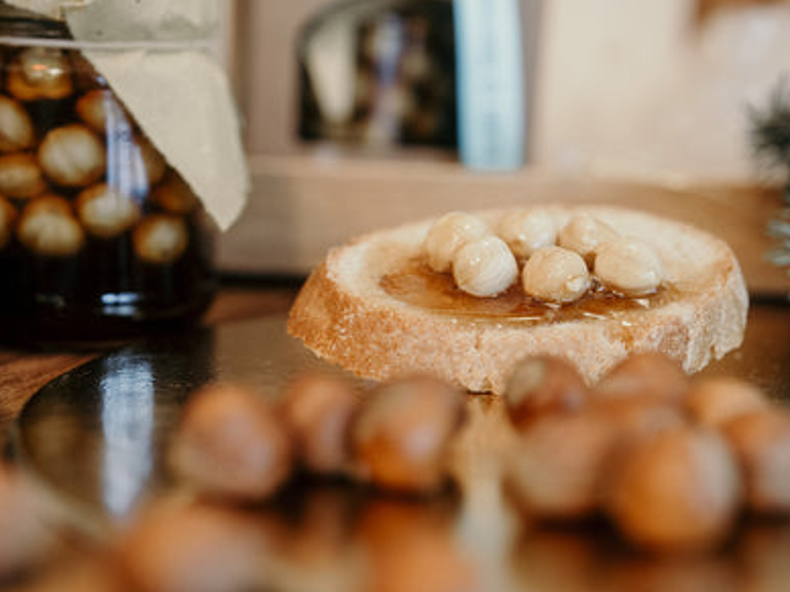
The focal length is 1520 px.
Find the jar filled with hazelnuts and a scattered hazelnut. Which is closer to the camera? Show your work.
Jar filled with hazelnuts: pixel (64, 198), depth ~ 34.5 cm
Scattered hazelnut: pixel (190, 564), depth ~ 23.6 cm
Depths: 23.6 < 34.5
Answer: scattered hazelnut
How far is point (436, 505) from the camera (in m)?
0.269
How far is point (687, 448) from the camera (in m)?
0.250
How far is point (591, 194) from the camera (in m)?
0.424
